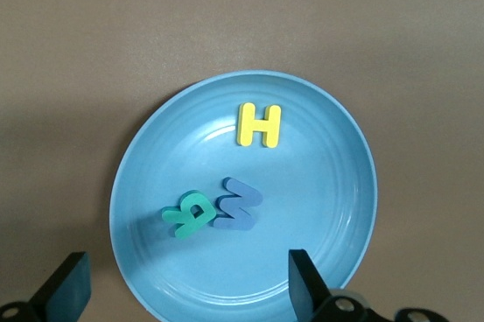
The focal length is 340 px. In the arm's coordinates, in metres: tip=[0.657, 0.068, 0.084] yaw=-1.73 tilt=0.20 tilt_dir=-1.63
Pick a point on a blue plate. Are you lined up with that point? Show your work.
Blue plate: pixel (214, 283)
Spot straight below the gripper: (173, 205)
Offset right in the picture ≈ 0.030 m
Offset up in the picture ≈ -0.064 m
Picture right, in the arm's axes = (cos(yaw), sin(yaw)) = (cos(-1.73), sin(-1.73)) = (-0.159, -0.987)
Picture up, in the arm's axes = (-sin(yaw), cos(yaw)) = (0.987, -0.159)
Move = offset right * picture right + offset up * picture up = 0.030 * (-0.159, -0.987) + (-0.064) * (0.987, -0.159) = (-0.068, -0.019) m
Target = tip + move = (0.657, 0.068) + (-0.068, -0.019) = (0.589, 0.049) m
Distance to move = sqrt((-0.068)^2 + (-0.019)^2) = 0.071 m
Lined up (within 0.02 m)? 0.071 >= 0.02, so no
